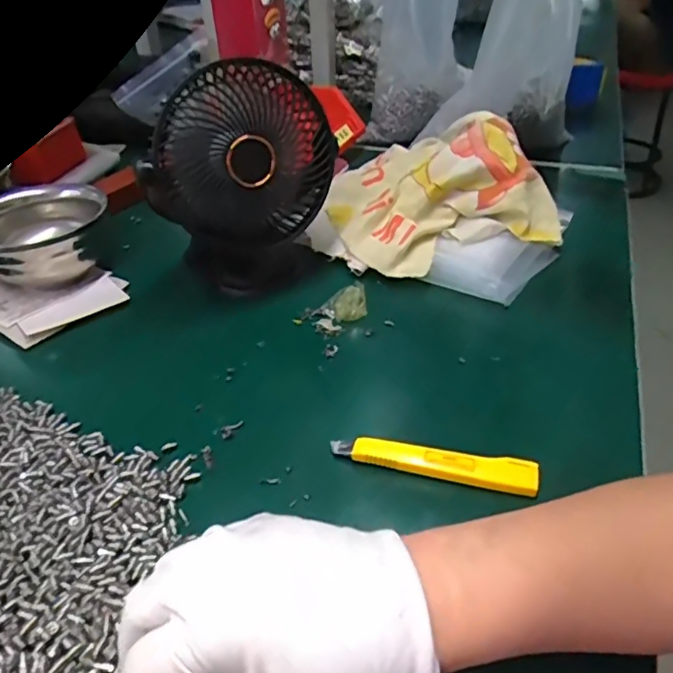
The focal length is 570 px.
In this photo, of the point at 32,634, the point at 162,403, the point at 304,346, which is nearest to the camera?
the point at 32,634

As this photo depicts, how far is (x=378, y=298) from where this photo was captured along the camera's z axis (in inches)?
19.66

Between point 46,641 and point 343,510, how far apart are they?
0.17m

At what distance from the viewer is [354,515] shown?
354 millimetres

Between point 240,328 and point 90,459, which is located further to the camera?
point 240,328

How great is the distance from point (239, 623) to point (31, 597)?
17.3cm

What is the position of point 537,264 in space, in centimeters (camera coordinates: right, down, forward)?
(18.6, -6.6, 53.0)

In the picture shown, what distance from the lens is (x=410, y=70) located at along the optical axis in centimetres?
74.5

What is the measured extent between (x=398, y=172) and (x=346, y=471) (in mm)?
333

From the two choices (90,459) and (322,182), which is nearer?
(90,459)

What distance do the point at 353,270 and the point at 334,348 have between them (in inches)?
4.11

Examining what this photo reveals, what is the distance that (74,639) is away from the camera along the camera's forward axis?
0.28m

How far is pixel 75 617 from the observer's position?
29.0cm

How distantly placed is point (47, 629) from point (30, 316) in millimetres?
294

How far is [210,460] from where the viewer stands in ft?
1.23

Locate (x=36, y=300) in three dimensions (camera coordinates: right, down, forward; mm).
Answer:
(-275, -33, 524)

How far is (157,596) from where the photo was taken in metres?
0.21

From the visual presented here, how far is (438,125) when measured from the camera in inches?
25.63

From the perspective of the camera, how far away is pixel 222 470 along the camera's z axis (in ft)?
1.22

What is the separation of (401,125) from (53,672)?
68.7 cm

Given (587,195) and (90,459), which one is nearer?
(90,459)

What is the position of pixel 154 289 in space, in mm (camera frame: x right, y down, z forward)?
(-168, -43, 528)

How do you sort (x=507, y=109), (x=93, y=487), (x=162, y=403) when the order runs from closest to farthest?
(x=93, y=487), (x=162, y=403), (x=507, y=109)
